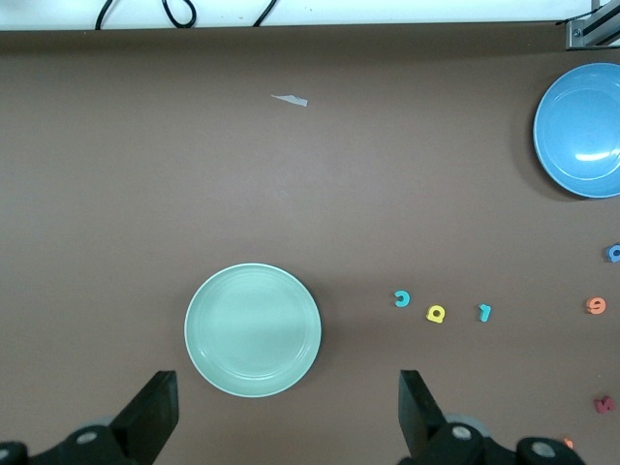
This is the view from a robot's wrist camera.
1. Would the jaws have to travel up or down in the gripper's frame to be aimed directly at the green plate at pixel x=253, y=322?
down
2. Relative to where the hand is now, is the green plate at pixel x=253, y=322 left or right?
left
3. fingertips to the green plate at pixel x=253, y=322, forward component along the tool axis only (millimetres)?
393 mm
